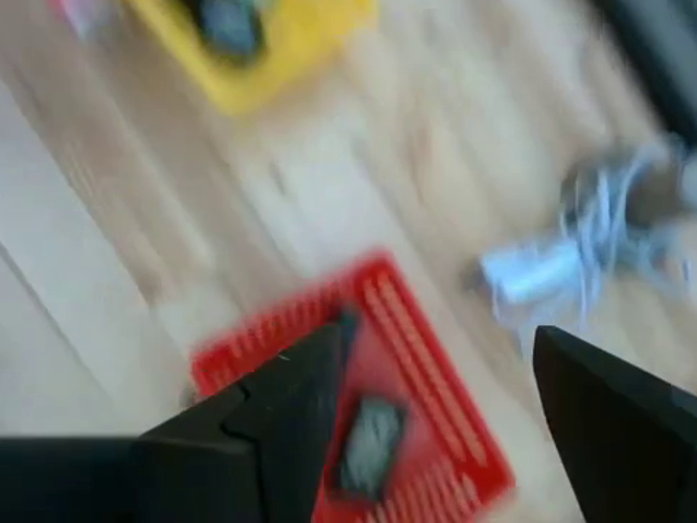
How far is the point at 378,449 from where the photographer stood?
0.28m

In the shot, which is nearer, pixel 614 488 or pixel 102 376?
pixel 614 488

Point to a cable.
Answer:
(569, 262)

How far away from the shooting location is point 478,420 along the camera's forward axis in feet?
0.82

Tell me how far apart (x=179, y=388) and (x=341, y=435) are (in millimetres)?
97

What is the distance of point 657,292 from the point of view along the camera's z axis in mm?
346

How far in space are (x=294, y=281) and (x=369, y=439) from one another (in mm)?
105

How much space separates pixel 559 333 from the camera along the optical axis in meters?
0.10

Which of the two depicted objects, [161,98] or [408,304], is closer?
[408,304]

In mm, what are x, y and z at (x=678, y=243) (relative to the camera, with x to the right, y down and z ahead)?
(264, -15, 353)

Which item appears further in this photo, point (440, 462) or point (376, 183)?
point (376, 183)

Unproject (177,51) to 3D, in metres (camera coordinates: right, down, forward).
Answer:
(-0.105, -0.130, 0.306)

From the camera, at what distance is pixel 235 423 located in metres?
0.06

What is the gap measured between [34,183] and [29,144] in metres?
0.02

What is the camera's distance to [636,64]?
367 millimetres

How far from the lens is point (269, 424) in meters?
0.06

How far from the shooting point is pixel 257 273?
296 mm

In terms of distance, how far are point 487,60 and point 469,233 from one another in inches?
5.33
